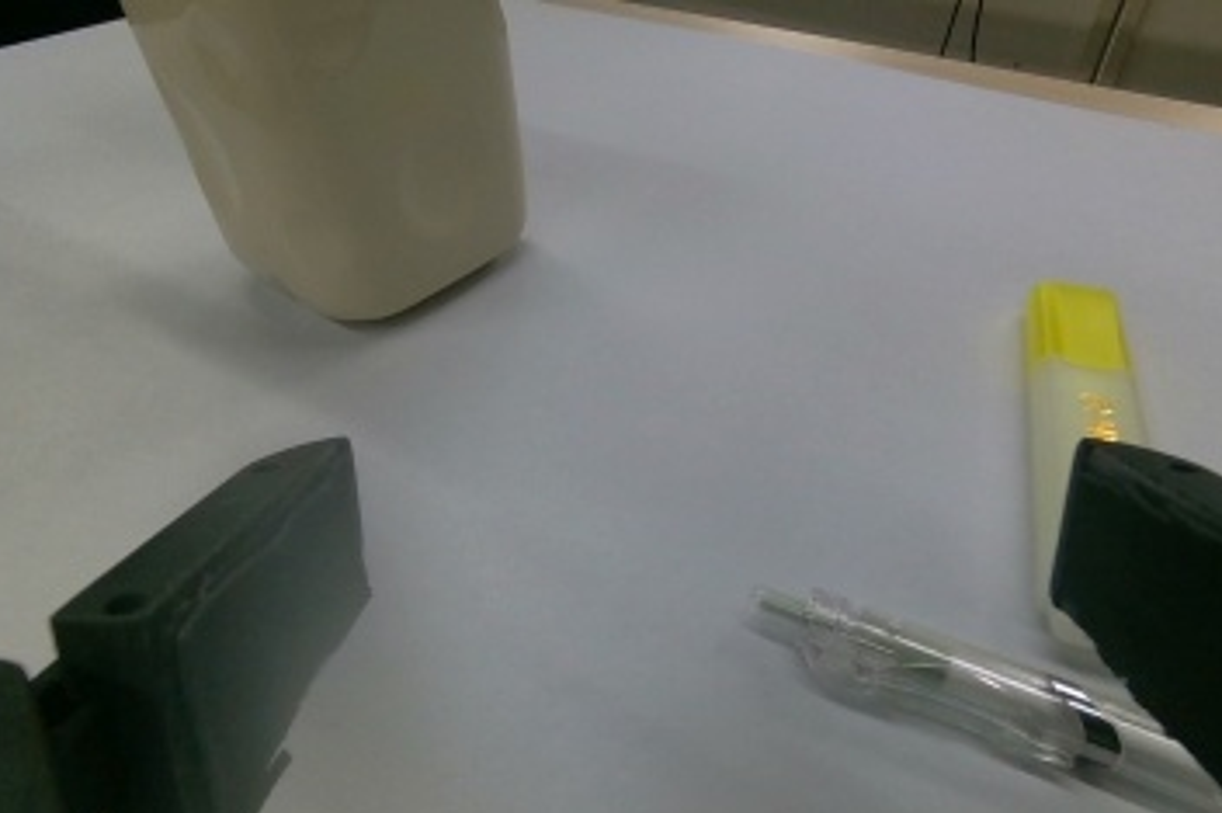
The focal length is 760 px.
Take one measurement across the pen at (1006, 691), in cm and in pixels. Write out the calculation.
Physical size ≈ 1.5 cm
Opposite edges: (989, 740), (1016, 665)
Size in the image = √((1016 − 989)² + (740 − 665)²) = 80 px
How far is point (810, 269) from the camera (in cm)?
25.1
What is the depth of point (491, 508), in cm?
17.6
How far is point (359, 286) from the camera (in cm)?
21.3
